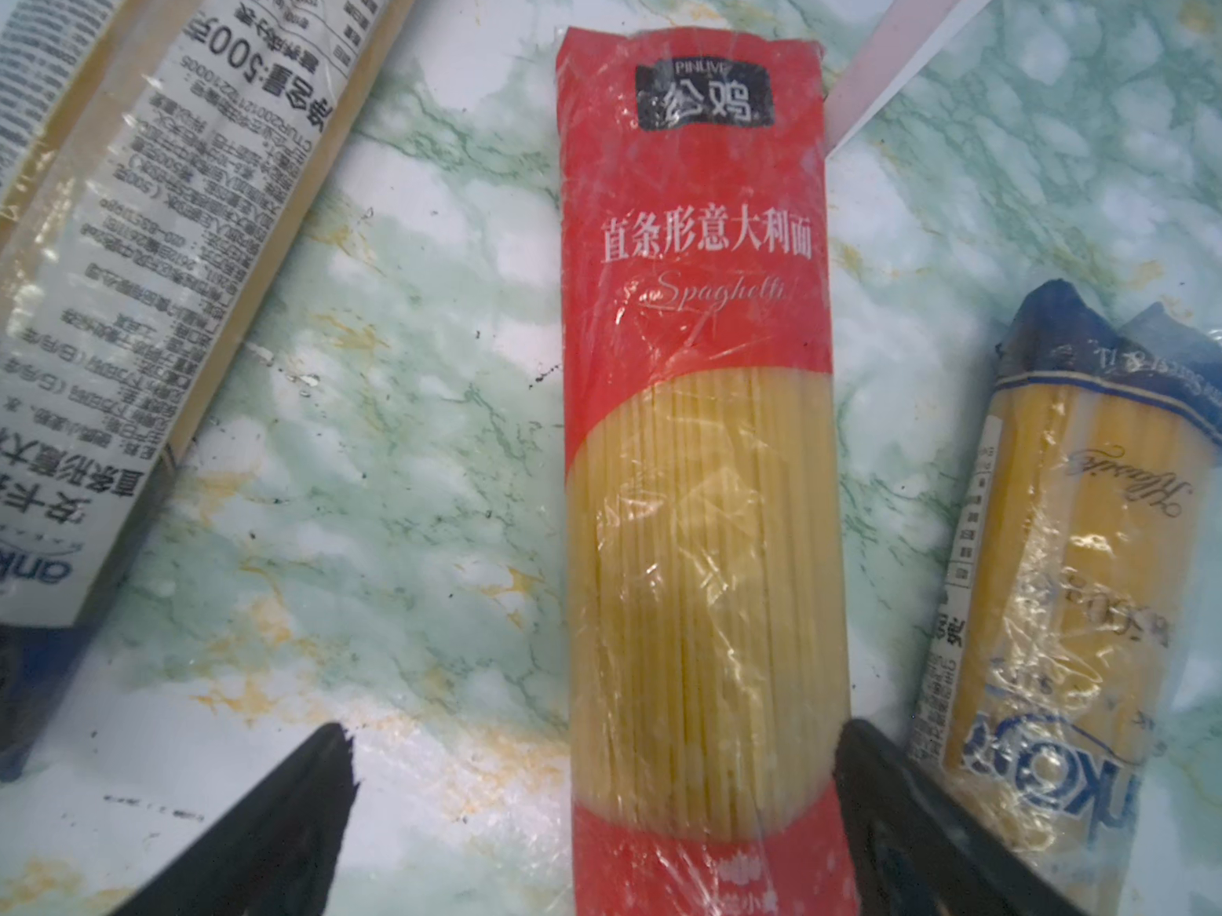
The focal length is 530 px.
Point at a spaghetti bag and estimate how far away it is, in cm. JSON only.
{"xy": [704, 574], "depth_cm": 13.6}
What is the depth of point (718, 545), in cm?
13.8
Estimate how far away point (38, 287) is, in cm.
12.6
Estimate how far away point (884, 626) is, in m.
0.175
